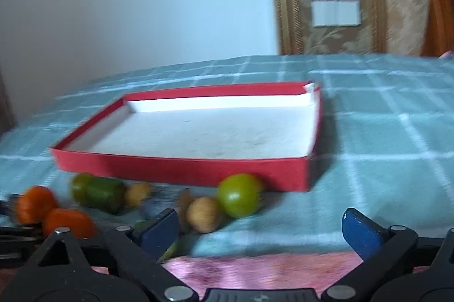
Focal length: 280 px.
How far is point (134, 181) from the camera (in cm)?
26.3
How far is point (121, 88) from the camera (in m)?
0.615
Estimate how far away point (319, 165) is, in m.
0.264
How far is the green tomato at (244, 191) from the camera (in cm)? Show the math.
Actual size ≈ 3.5 cm
Opposite edges: (222, 207), (260, 181)
Size in pixels = sqrt((260 - 222)^2 + (207 - 181)^2) = 46 px
Distance from the camera = focal length * actual size / size in pixels = 280 * 3.5 / 46 = 21.3 cm
